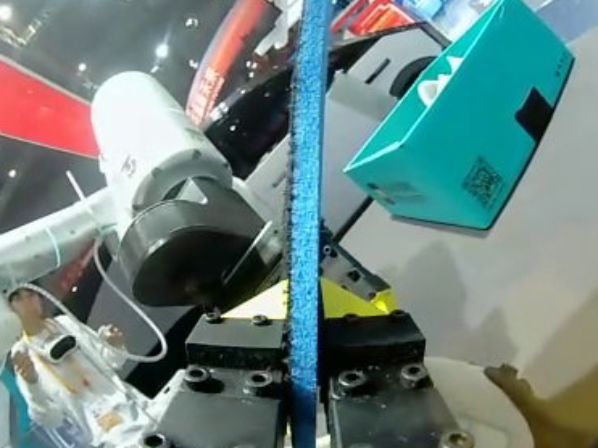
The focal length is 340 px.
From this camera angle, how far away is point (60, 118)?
4503 mm

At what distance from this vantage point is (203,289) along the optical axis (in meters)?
0.22

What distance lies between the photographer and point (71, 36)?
3.89 m

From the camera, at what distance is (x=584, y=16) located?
247.1cm

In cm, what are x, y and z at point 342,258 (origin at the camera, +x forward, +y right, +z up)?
(19.3, 2.4, -2.0)

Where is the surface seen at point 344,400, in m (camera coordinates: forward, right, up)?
(0.069, 0.010, -0.040)

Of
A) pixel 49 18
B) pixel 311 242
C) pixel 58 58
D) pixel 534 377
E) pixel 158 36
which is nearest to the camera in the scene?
pixel 311 242

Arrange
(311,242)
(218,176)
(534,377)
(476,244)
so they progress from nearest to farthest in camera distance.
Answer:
(311,242) → (534,377) → (218,176) → (476,244)

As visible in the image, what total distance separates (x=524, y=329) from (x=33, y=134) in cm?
623.7

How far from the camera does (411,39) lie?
253.6cm

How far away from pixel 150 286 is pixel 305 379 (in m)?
0.13

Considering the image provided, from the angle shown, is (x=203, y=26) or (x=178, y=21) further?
(x=203, y=26)

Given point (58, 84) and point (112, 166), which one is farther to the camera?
point (58, 84)

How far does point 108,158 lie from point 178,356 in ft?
8.34

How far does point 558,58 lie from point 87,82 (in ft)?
20.51

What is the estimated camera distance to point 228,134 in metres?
2.63

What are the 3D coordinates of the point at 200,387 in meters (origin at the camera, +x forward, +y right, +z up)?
(0.071, -0.022, -0.039)

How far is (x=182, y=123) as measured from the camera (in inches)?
10.90

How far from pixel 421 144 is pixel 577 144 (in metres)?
0.17

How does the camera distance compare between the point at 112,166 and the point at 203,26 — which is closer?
the point at 112,166

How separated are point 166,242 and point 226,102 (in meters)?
2.60

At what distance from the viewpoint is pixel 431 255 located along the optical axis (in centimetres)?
42.5

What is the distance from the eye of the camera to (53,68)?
4042 millimetres
